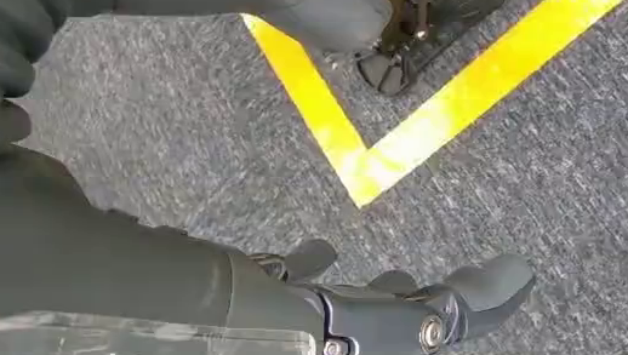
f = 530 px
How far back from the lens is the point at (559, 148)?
Close to 57.8 cm.
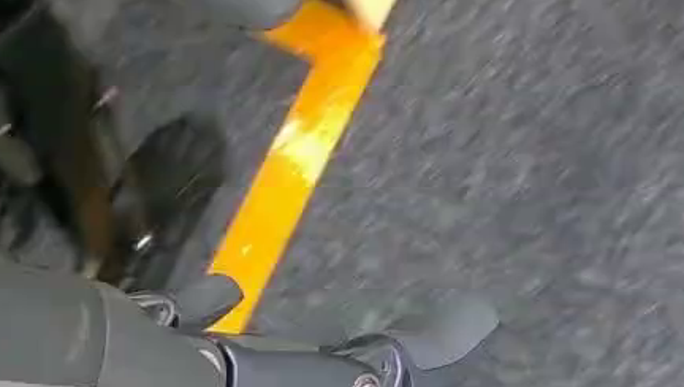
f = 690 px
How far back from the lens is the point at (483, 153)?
Close to 67.2 cm.
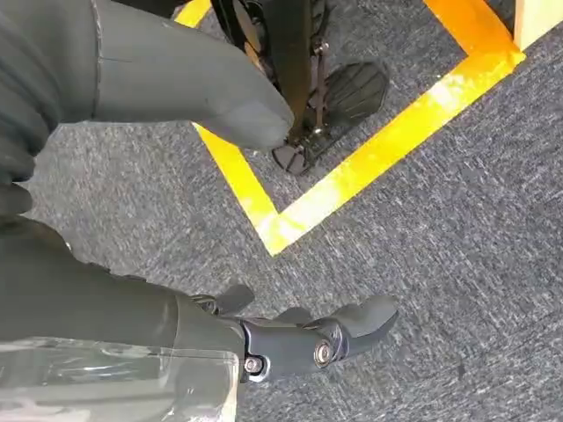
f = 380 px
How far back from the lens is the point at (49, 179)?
Close to 111.8 cm.
